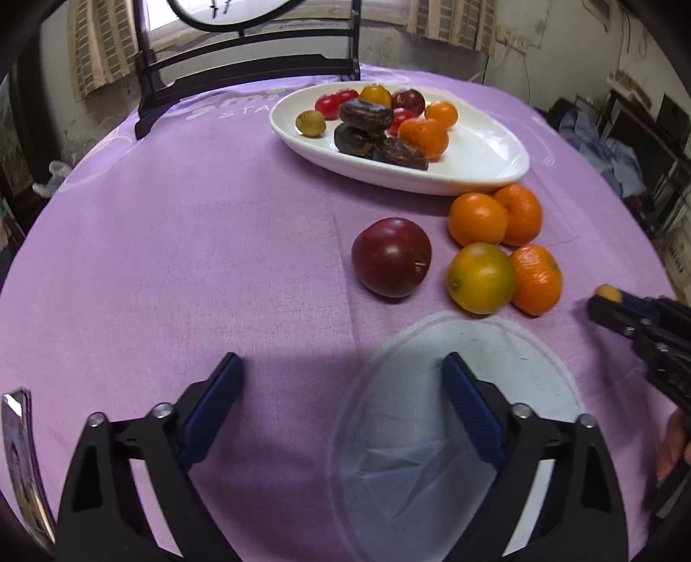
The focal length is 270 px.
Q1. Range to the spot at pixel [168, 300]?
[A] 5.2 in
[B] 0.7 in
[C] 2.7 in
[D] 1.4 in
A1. [A] 5.2 in

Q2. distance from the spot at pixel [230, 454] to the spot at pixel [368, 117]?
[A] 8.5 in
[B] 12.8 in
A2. [A] 8.5 in

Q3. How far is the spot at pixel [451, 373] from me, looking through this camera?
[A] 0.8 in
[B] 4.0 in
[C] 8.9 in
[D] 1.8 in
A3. [B] 4.0 in

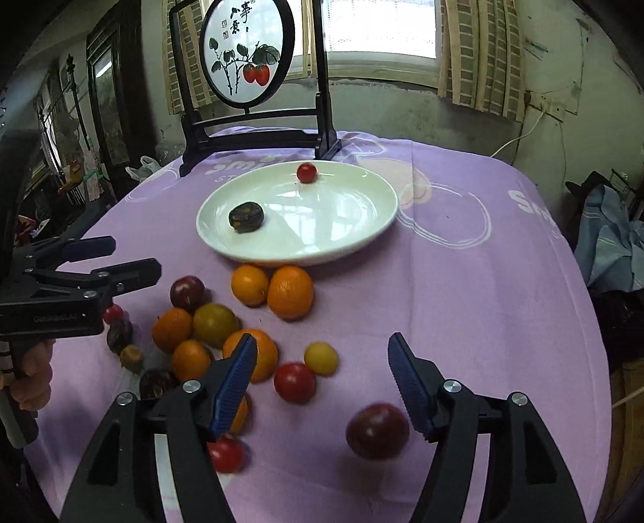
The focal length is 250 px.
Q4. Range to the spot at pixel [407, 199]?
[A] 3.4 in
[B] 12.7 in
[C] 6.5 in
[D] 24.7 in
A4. [B] 12.7 in

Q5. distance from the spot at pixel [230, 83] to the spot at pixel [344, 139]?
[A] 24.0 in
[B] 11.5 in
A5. [B] 11.5 in

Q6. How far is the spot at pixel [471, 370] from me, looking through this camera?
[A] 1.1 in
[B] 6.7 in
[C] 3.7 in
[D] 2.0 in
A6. [B] 6.7 in

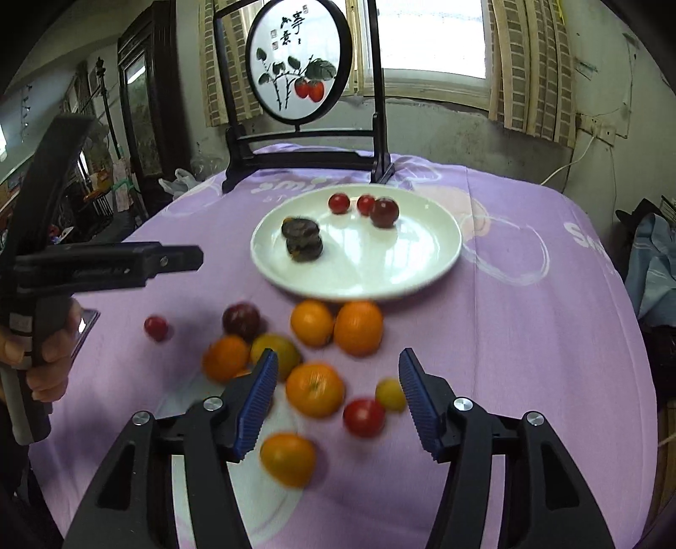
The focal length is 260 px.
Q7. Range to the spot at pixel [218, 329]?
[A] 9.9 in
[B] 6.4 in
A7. [A] 9.9 in

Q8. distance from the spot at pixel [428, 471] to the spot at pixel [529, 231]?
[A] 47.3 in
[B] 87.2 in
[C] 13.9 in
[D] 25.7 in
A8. [C] 13.9 in

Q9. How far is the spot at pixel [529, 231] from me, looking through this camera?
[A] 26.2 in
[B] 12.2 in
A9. [B] 12.2 in

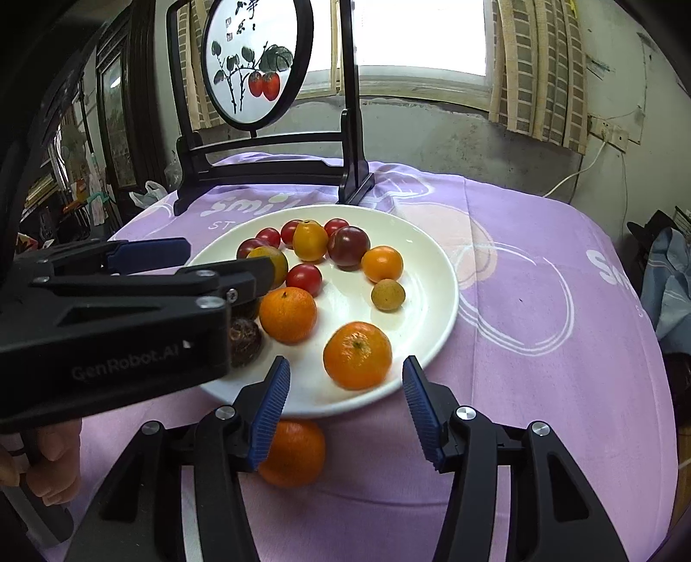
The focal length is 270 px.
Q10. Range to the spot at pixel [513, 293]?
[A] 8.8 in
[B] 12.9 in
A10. [A] 8.8 in

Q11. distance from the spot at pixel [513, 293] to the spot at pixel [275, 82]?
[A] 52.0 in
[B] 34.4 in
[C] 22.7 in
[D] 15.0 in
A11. [D] 15.0 in

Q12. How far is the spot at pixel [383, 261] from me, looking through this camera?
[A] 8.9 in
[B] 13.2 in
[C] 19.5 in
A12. [A] 8.9 in

